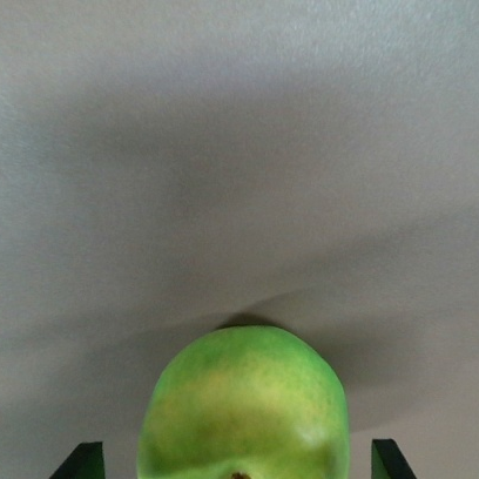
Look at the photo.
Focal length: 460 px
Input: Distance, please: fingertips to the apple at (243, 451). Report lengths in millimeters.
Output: 22 mm.
